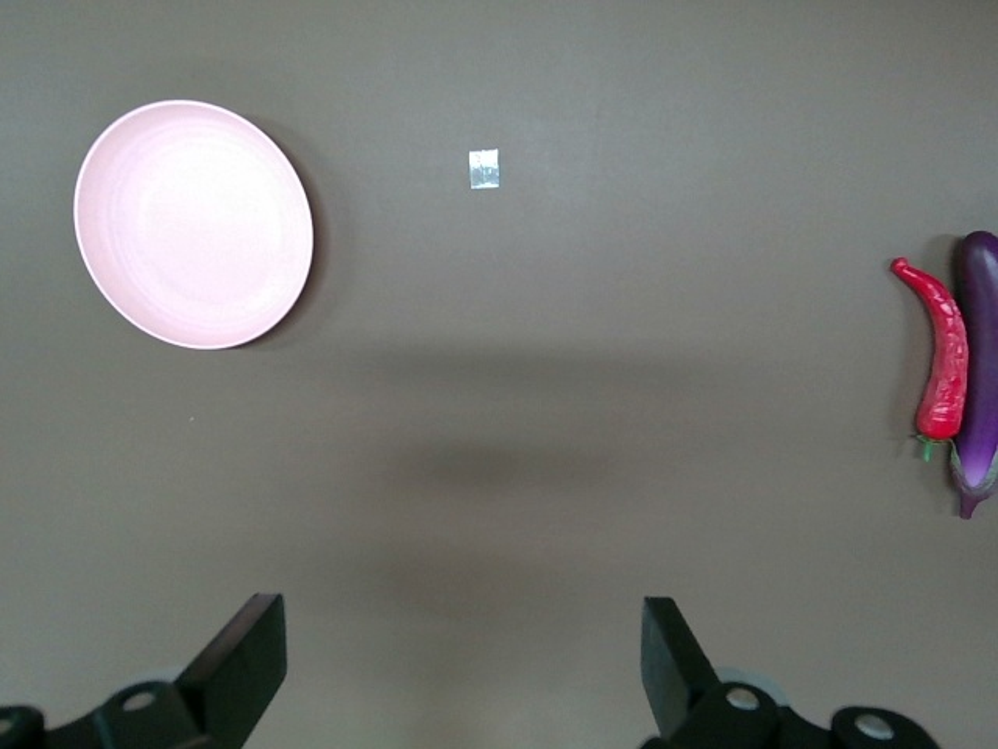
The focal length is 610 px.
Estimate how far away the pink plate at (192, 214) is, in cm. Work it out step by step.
True size ≈ 19.9 cm
Edge pixels: (103, 133), (284, 314)
Apparent size = sqrt((284 - 103)^2 + (314 - 133)^2) = 256 px
Distance from the camera = focal length * true size / apparent size = 610 * 19.9 / 256 = 47.4 cm
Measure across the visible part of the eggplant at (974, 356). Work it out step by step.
True size ≈ 24.2 cm
Edge pixels: (974, 233), (974, 511)
Apparent size = 511 - 233 = 278 px
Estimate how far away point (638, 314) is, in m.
0.524
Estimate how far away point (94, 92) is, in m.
0.499
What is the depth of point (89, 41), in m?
0.491
